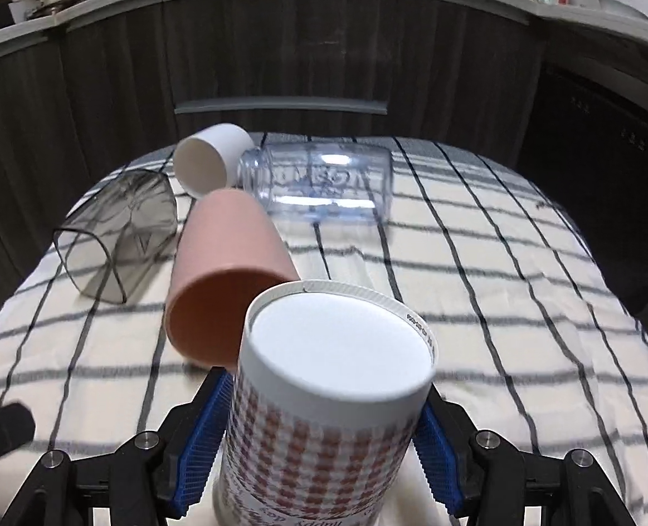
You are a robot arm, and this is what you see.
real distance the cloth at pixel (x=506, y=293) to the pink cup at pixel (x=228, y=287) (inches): 8.2
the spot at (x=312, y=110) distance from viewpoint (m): 0.856
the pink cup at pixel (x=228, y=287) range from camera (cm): 15.7
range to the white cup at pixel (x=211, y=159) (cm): 29.2
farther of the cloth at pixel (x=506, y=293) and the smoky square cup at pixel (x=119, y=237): cloth
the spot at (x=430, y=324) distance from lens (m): 0.218
